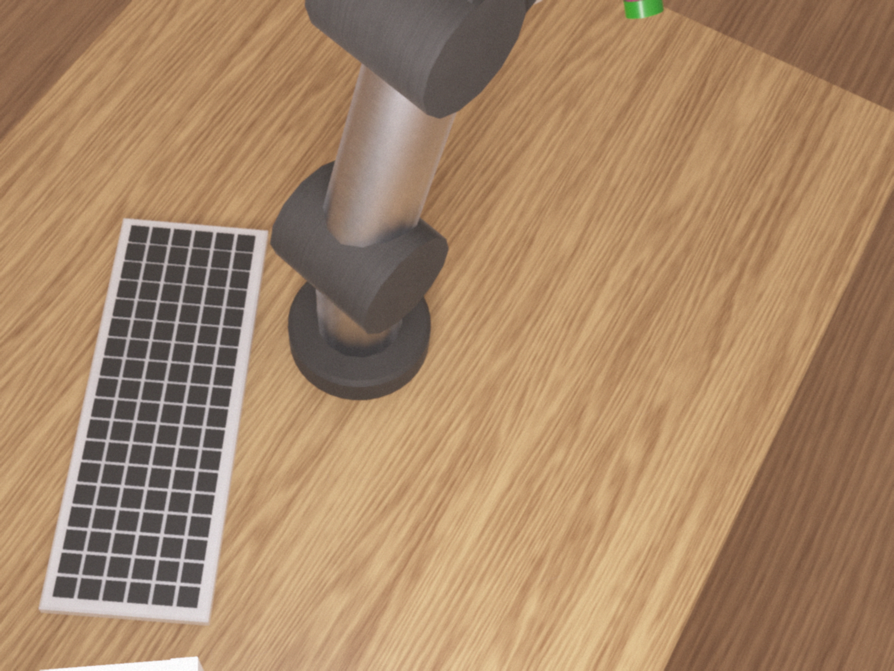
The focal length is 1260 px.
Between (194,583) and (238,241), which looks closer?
(194,583)

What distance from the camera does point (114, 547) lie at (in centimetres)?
99.1

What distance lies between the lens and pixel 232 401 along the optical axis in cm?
105.9

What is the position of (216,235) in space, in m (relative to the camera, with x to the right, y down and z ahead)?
(-0.206, -0.090, 1.130)

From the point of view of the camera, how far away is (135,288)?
3.607 ft

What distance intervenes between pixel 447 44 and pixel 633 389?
45.9 centimetres

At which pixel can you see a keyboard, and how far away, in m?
(159, 426), 1.041 m

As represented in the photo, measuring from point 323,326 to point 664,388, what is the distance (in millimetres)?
303

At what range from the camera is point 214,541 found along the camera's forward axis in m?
1.001

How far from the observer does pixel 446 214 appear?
46.28 inches

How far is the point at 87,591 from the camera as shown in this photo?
0.974 meters

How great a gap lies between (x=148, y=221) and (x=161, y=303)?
0.291ft

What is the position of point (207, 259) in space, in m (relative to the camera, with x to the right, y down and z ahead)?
(-0.212, -0.068, 1.118)

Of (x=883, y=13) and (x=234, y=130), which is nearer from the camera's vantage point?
(x=234, y=130)

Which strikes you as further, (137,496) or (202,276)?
(202,276)

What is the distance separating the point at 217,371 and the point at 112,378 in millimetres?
87

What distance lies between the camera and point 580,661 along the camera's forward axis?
98.9cm

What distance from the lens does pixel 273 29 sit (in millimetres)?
1266
